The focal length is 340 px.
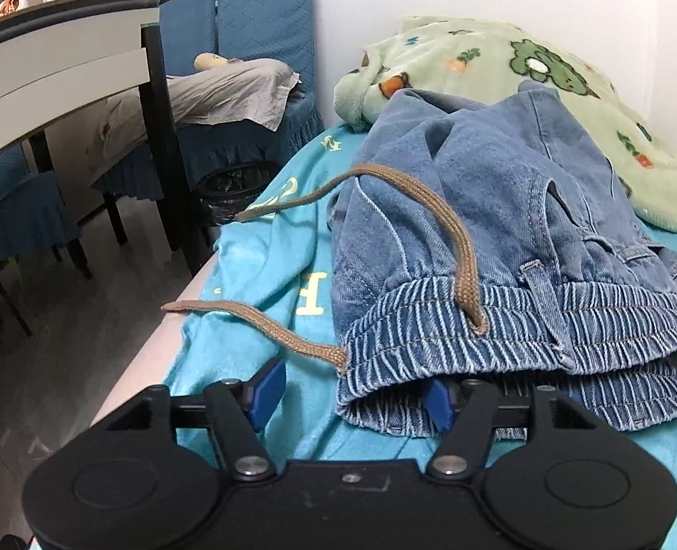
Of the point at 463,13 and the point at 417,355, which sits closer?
the point at 417,355

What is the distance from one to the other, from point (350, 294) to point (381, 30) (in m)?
1.067

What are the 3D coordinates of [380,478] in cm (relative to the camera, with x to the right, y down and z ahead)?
(0.8, 3.9, 5.5)

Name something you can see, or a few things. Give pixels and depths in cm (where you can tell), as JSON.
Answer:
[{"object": "ribbed elastic waistband", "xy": [501, 339], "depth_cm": 11.3}, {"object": "pale green fleece blanket", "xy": [501, 65], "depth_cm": 44.6}, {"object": "table", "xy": [65, 65]}, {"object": "tan drawstring", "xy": [439, 214], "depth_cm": 14.4}, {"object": "black bin", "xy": [236, 190]}, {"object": "turquoise bedsheet", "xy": [263, 259], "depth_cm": 24.7}]

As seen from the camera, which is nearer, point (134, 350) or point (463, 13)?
point (134, 350)

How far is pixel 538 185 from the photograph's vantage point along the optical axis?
14.1 centimetres

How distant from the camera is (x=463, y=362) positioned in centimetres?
10.9

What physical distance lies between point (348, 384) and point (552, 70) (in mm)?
646

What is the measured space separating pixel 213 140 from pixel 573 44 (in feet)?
3.773

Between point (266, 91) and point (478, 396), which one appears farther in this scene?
point (266, 91)

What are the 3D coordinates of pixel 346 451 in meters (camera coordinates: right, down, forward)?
(0.003, 0.075, 0.129)

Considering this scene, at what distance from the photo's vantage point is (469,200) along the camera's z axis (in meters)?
0.158

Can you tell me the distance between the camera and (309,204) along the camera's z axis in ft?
1.001

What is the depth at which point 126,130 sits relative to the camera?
0.677m

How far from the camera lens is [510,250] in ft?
0.454

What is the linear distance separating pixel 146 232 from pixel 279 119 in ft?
2.491

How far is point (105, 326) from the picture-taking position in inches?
28.94

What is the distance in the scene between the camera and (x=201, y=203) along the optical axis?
680 mm
